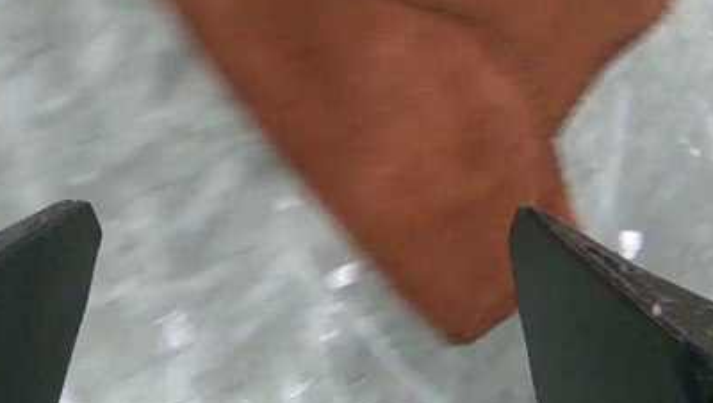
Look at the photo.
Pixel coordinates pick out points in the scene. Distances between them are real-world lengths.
What's the length of the vector from the point at (x=95, y=370) to the point at (x=132, y=41)? about 0.093m
I want to know how far the point at (x=31, y=346) is from the point at (x=93, y=179). about 0.100m
For this image, is the point at (x=455, y=225) less than 0.2m away from the camera? Answer yes or no. no
